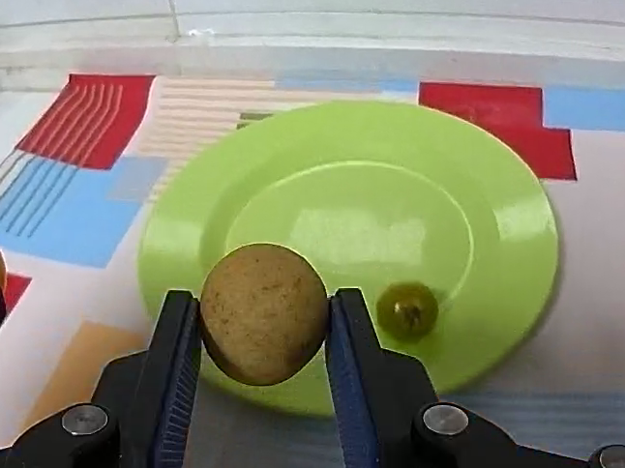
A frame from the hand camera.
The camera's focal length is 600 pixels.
Query: If this photo were mirrored by mistake, on which side of the small green fruit at (406, 307) would the brownish round fruit at (264, 326) appear, right or left?
Result: right
Query: From the camera's angle, does the brownish round fruit at (264, 326) head right if it's pushed away from the small green fruit at (406, 307)?
Result: no
Query: Suppose we store range-from-camera for the brownish round fruit at (264, 326) and the small green fruit at (406, 307). Which gets the minimum of the two ranges, the small green fruit at (406, 307) or the brownish round fruit at (264, 326)?
Result: the brownish round fruit
